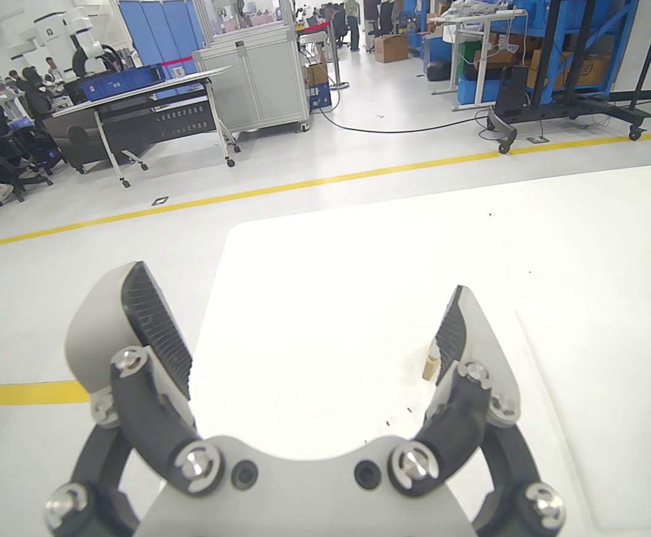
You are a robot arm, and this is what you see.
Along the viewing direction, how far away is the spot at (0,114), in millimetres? 2653 millimetres
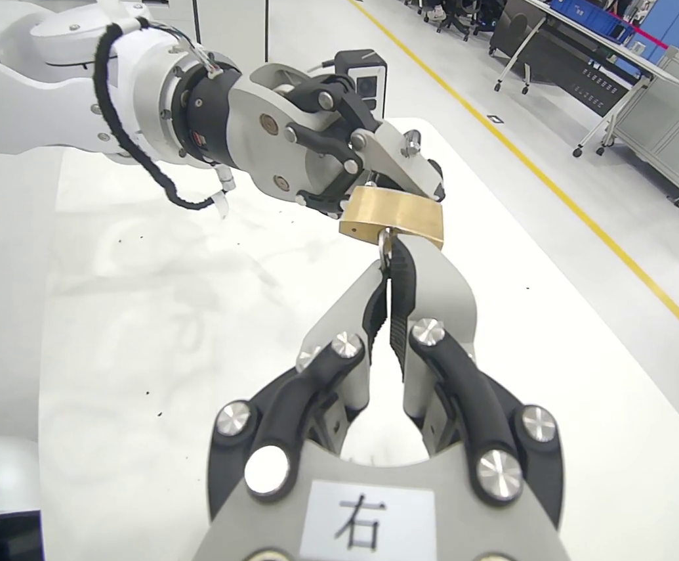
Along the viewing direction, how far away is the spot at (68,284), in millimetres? 333 millimetres
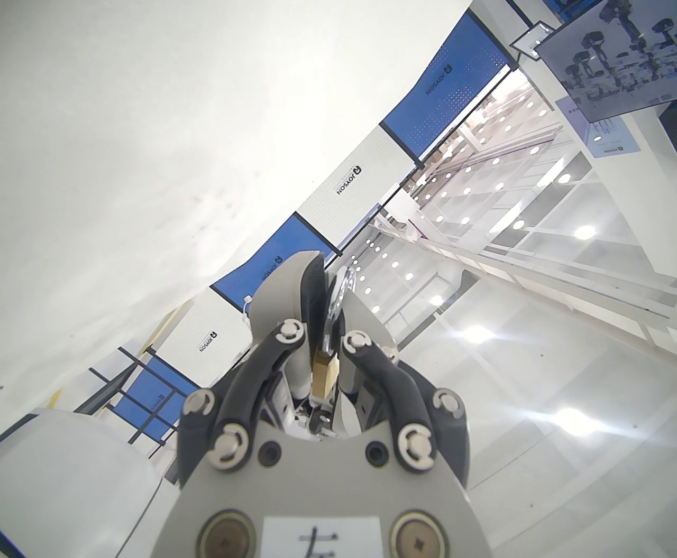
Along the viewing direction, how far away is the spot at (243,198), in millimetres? 203 millimetres
